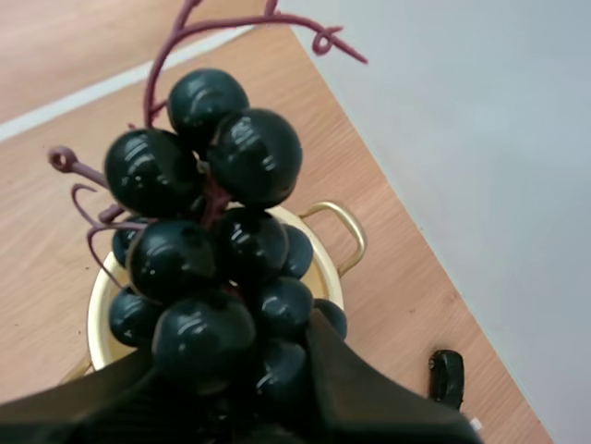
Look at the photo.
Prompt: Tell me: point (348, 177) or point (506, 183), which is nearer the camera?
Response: point (506, 183)

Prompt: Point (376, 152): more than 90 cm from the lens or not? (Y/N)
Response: N

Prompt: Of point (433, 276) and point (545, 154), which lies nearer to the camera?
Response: point (545, 154)

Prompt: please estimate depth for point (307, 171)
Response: ~34.5 cm

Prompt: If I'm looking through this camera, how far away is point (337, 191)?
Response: ~35.0 cm

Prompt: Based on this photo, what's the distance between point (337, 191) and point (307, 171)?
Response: ~3.5 cm

